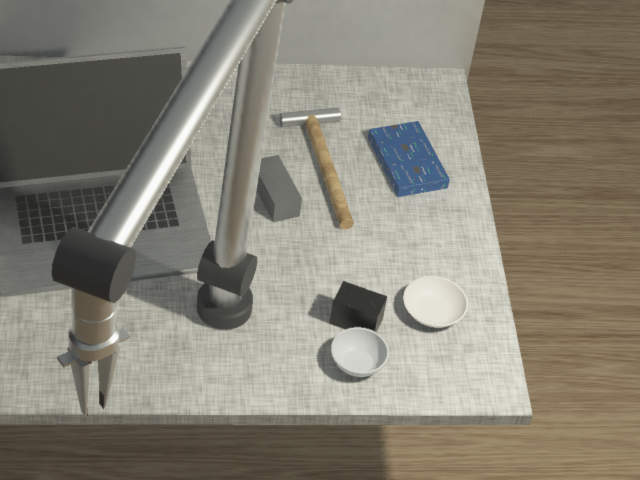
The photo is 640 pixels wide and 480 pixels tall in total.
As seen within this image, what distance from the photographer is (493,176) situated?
3586mm

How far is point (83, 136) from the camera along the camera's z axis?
100.29 inches

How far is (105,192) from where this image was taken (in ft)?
8.396

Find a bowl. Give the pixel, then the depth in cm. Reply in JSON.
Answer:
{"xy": [359, 351], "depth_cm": 238.7}

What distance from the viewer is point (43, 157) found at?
8.344 feet

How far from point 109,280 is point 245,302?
709mm

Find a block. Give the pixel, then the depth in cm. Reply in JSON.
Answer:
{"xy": [278, 190], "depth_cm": 255.7}

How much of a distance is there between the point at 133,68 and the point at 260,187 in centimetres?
29.9

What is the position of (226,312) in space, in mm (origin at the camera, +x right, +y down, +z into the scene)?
(-149, 116, 2375)

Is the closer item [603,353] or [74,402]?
[74,402]

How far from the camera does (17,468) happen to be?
9.524 feet

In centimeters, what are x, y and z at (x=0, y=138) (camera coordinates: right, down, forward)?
(-54.0, -17.1, 251.0)

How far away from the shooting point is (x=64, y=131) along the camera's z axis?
2.535 meters

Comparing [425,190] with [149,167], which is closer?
[149,167]

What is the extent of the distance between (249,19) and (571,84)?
205.1 cm

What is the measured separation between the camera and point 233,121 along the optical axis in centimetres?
215.7

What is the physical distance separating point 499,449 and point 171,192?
933 mm

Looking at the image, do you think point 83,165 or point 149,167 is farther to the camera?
point 83,165

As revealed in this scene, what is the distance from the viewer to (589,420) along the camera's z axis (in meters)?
3.115
